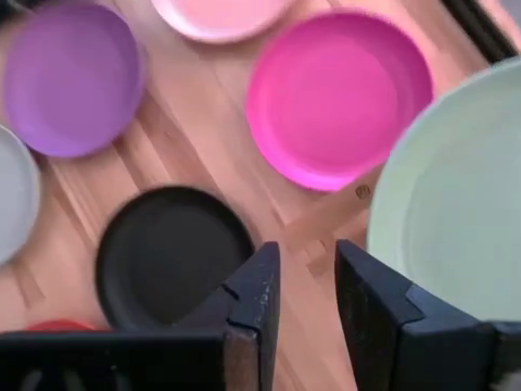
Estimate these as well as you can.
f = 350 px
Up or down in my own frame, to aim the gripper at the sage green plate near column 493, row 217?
It's down.
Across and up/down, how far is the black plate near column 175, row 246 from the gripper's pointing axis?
It's 0.128 m to the left and 0.143 m down.
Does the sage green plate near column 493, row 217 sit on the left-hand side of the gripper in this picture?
No.
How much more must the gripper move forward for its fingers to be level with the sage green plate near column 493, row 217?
Estimated 0.075 m.
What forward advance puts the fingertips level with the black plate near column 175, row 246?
0.269 m ahead.
